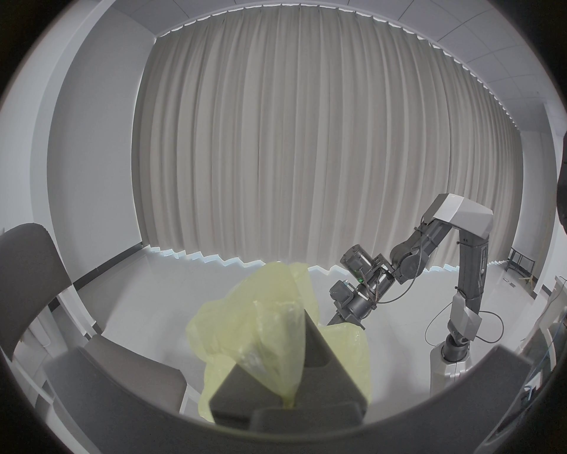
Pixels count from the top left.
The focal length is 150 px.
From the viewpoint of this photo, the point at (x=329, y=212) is 1265 mm away.
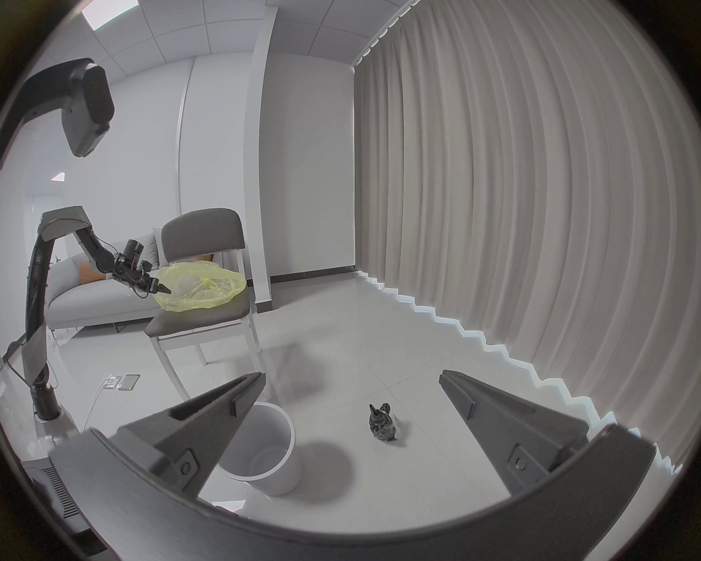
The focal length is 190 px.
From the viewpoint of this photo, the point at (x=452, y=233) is 1110 mm away.
